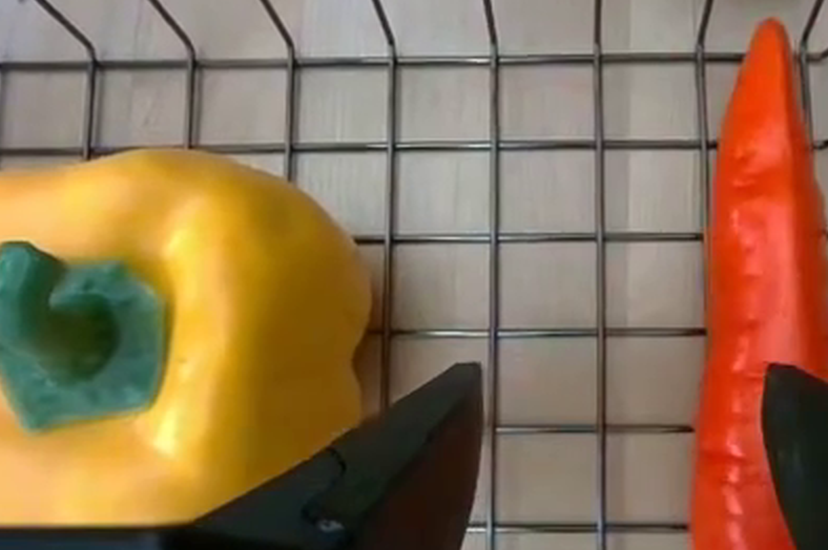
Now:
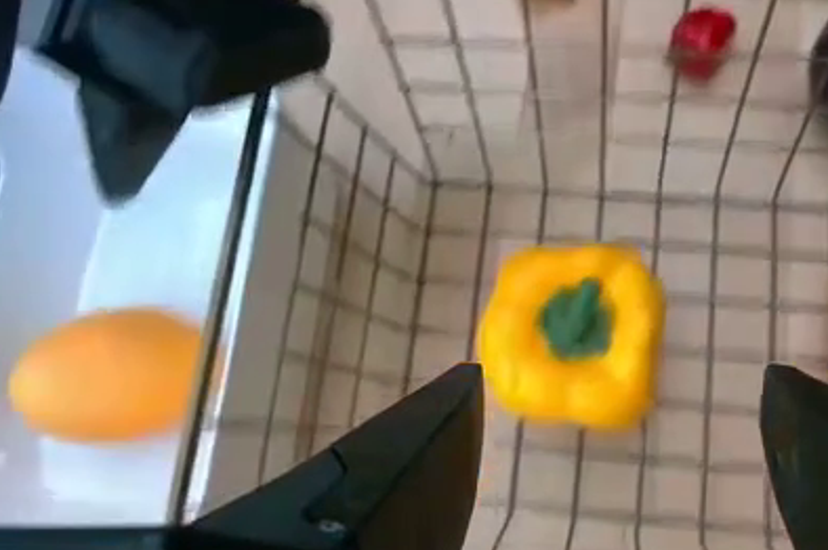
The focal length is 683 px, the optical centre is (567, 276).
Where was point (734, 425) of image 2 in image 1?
[540, 450]
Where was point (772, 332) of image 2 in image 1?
[601, 281]
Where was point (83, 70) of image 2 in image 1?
moved
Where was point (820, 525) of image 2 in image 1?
on the gripper
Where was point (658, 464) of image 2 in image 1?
hidden
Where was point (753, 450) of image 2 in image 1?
[575, 491]
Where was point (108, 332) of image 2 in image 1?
out of view
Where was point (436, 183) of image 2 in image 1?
out of view
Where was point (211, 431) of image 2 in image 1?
out of view
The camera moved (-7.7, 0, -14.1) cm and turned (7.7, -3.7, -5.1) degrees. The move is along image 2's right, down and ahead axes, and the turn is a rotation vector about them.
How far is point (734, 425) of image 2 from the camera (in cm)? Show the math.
In image 1: (540, 450)
Lens distortion: small
With the camera's turn undone = (540, 450) rotated by (-7.7, 3.7, 5.1) degrees = (564, 550)
Shift in x = 564 - 734 = -170 px
Pixels from centre = 564 - 567 = -3 px
Depth = (focal length * move right - pixels from centre * move ahead) / shift = (683 * (-7.7) - (-3) * (-14.1)) / (-170) = (-5259.1 - 42.3) / (-170) = -5301.4 / (-170) = 31.2 cm
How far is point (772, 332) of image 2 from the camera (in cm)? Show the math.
In image 1: (601, 281)
Lens distortion: small
With the camera's turn undone = (601, 281) rotated by (-7.7, 3.7, 5.1) degrees = (641, 379)
Shift in x = 641 - 772 = -131 px
Pixels from centre = 641 - 567 = 74 px
Depth = (focal length * move right - pixels from centre * move ahead) / shift = (683 * (-7.7) - 74 * (-14.1)) / (-131) = (-5259.1 - (-1043.4)) / (-131) = -4215.7 / (-131) = 32.2 cm
